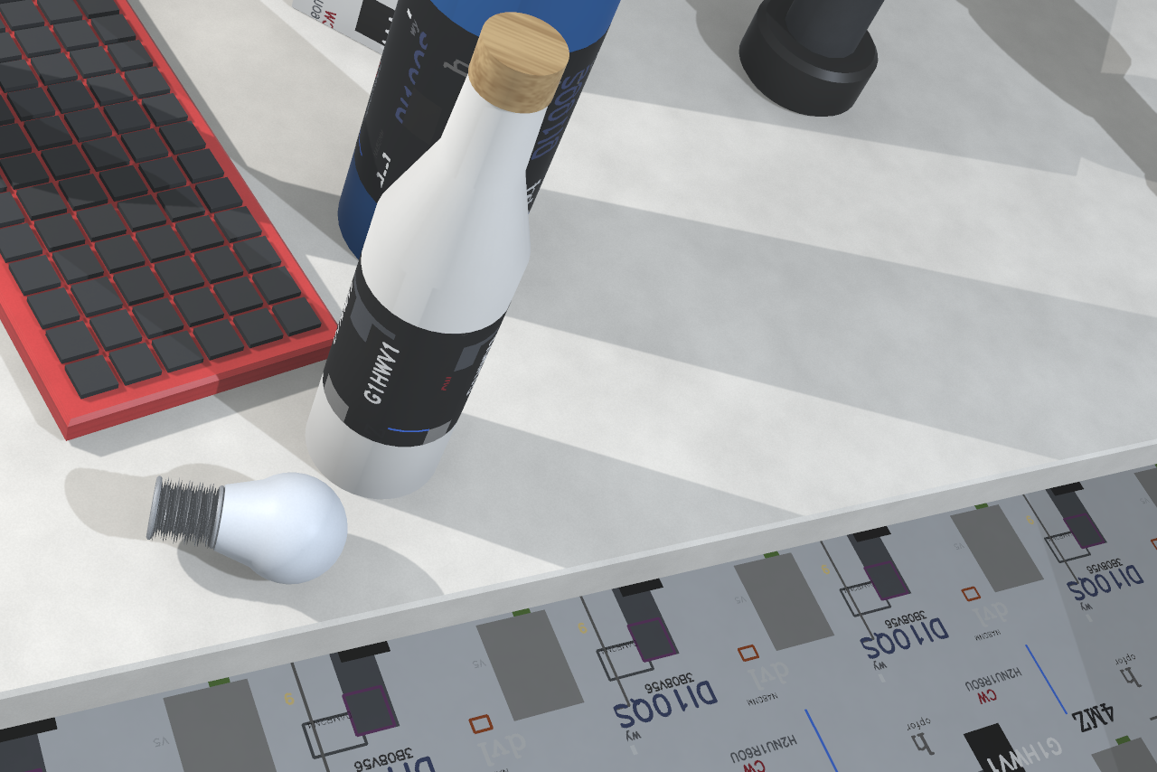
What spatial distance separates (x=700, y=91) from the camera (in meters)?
0.902

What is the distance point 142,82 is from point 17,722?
0.314 meters

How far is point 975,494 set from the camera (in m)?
0.797

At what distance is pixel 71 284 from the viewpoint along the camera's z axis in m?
0.660

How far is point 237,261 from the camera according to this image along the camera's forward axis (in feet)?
2.272

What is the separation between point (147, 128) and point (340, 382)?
0.635 ft

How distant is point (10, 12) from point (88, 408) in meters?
0.231

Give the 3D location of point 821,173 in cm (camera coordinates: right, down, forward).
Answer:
(14.0, -12.3, 89.2)

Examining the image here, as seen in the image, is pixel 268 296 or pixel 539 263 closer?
pixel 268 296

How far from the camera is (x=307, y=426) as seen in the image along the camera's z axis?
0.665 meters

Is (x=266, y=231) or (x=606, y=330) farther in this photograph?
(x=606, y=330)

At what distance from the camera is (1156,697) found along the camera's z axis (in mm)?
1925

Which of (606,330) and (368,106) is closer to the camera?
(368,106)

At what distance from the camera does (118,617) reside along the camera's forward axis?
1.940 ft

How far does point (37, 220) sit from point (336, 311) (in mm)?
136

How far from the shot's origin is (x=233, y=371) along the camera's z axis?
0.661 m

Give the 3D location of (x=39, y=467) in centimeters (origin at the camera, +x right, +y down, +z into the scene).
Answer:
(-21.5, 3.3, 61.9)

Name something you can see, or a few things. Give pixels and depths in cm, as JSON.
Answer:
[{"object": "bulb", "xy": [258, 523], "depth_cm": 59.3}]
